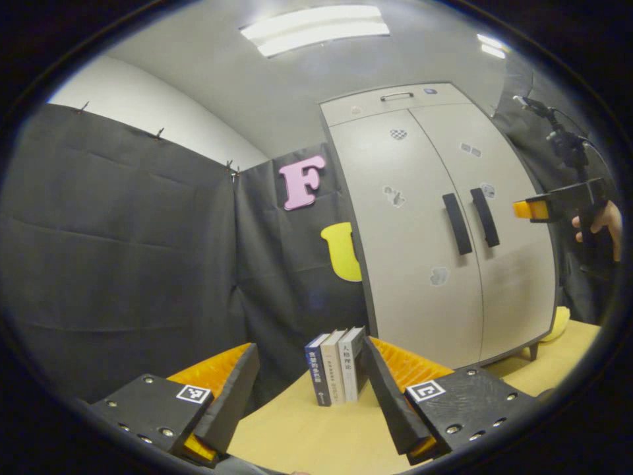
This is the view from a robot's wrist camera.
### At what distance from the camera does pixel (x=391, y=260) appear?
40.0 centimeters

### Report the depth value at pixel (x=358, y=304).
90.8 centimeters

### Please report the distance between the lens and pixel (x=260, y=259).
107.2 centimeters

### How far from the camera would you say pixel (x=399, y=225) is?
40.3 centimeters

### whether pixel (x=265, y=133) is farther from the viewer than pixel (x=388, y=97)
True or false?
true

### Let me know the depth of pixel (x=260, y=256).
107.5 centimeters

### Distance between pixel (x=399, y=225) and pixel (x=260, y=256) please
82.7 centimeters

